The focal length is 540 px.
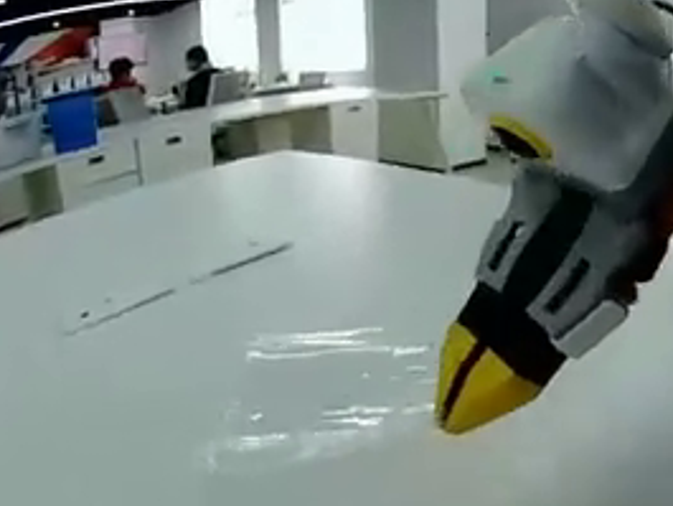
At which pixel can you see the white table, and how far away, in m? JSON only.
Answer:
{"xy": [54, 486], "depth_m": 0.298}

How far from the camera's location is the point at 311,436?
0.34 m

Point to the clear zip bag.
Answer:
(321, 385)

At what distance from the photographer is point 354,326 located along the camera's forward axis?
477mm

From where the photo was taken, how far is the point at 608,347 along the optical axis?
0.42 metres

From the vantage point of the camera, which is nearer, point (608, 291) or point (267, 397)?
point (608, 291)

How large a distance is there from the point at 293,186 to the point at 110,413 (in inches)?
26.94

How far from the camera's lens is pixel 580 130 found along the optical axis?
169 millimetres

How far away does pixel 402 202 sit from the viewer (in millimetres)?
860

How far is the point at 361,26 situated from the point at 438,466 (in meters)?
5.33

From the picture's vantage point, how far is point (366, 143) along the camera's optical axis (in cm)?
349.8

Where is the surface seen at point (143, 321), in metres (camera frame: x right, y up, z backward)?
(-0.196, -0.063, -0.521)

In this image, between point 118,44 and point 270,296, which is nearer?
point 270,296

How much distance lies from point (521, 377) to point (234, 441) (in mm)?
201

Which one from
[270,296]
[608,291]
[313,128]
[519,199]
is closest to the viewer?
[608,291]

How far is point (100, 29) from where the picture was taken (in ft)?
19.92

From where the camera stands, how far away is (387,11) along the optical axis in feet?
14.05

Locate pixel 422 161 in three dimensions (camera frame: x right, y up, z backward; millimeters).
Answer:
(652, 721, -4121)

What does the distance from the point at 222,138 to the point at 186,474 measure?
3.11m
